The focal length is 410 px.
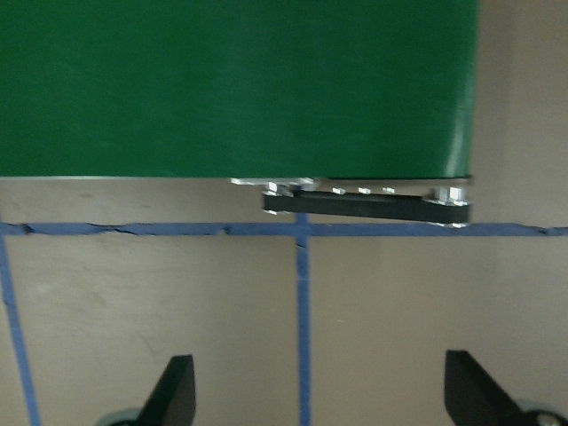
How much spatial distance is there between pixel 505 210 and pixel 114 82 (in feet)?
0.902

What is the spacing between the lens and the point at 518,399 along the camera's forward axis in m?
0.336

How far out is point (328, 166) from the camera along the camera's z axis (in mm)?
226

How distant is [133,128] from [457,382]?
20.0 cm

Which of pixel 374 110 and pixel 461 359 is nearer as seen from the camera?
pixel 461 359

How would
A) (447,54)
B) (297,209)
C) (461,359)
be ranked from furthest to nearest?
(297,209) > (447,54) > (461,359)

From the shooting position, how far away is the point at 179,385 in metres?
0.126

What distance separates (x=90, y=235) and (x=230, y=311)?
0.409 feet

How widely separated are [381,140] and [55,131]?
182 millimetres

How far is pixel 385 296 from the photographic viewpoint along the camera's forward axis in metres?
0.321

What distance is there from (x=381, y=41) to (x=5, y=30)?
20.3cm

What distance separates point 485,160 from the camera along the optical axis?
0.961ft

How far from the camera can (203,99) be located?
224 mm

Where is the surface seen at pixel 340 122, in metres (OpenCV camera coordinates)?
(0.028, -0.048, 0.221)

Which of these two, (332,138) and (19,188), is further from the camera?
(19,188)

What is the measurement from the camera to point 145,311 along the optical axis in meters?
0.334

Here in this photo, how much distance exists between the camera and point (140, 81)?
0.737 ft

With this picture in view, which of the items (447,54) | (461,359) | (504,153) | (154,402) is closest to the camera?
(154,402)

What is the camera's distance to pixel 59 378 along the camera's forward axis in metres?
0.353

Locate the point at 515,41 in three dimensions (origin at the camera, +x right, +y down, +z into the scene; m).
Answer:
(0.152, -0.115, 0.274)

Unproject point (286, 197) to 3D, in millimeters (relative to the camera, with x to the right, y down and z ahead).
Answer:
(-1, -10, 262)

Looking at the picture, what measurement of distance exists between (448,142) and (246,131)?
0.359 feet

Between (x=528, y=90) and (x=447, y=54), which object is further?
(x=528, y=90)
